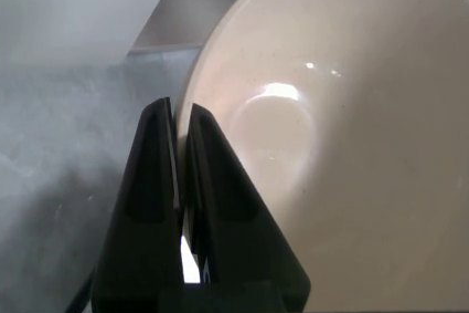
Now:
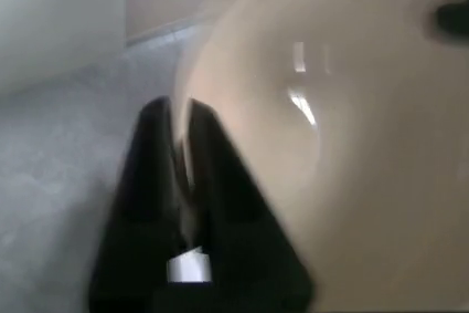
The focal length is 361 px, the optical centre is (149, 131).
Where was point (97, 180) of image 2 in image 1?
[71, 171]
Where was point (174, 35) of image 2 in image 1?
[162, 55]
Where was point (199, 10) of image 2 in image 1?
[192, 40]
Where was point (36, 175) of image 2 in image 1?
[12, 156]
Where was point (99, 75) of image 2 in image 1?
[89, 75]
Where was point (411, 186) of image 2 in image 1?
[371, 199]
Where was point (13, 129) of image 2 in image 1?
out of view
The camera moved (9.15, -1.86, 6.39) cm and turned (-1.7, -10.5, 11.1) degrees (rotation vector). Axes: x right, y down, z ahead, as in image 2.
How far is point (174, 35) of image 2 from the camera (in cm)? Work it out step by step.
Same point in image 1: (162, 55)
Lens distortion: small
Corrected for the turn = (162, 55) rotated by (1.7, 10.5, -11.1) degrees = (213, 35)
Shift in x = 213 − 174 = 39 px
Pixels from centre = 213 − 149 = 64 px
Depth = (focal length × move right − pixels from centre × move ahead) / shift = (361 × 9.15 − 64 × 6.39) / 39 = (3303.15 − 408.96) / 39 = 2894.19 / 39 = 74.2 cm
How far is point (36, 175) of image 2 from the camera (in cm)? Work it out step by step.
Same point in image 1: (12, 156)
Lens distortion: small
Corrected for the turn = (12, 156) rotated by (1.7, 10.5, -11.1) degrees = (89, 163)
Shift in x = 89 − 36 = 53 px
Pixels from centre = 89 − 149 = -60 px
Depth = (focal length × move right − pixels from centre × move ahead) / shift = (361 × 9.15 − (-60) × 6.39) / 53 = (3303.15 − (-383.4)) / 53 = 3686.55 / 53 = 69.6 cm
